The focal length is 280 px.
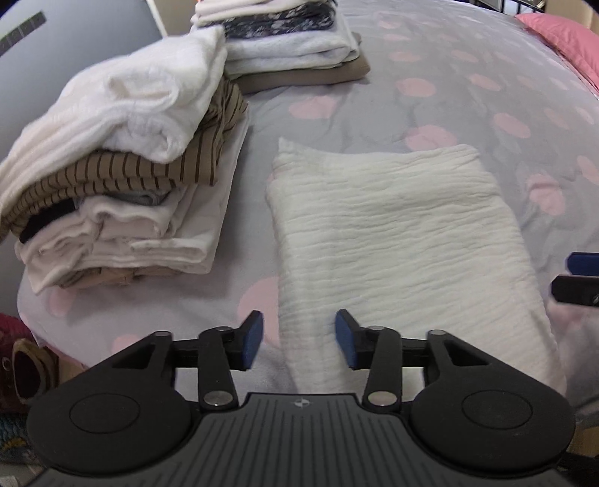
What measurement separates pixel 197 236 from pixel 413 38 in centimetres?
71.4

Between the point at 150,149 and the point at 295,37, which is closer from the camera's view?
the point at 150,149

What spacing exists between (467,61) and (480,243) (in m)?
0.560

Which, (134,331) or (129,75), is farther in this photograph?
(134,331)

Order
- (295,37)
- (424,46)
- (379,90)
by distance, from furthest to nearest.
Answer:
(424,46)
(379,90)
(295,37)

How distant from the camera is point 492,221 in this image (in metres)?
0.176

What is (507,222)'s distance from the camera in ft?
0.573

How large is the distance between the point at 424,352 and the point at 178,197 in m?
0.217

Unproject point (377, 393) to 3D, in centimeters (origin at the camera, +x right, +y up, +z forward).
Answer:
(2.0, -3.8, 6.4)

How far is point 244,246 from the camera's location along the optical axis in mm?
281

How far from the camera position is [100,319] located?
266 mm

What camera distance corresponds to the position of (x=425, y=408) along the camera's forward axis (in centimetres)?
5.2

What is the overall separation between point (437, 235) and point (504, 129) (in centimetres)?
32.4

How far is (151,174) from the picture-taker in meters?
0.176

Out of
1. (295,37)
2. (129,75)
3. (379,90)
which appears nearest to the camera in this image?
(129,75)

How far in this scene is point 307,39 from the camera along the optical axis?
1.061 ft

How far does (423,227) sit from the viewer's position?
0.571ft

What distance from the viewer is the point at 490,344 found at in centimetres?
14.2

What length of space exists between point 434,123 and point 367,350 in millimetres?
367

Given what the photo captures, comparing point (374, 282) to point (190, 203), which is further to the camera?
point (190, 203)

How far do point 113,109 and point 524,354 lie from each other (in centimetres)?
31.8

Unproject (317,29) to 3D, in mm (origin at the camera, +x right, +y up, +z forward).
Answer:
(24, 326, 320)

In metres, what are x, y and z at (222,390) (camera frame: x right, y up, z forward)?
(-0.020, -0.036, 0.062)
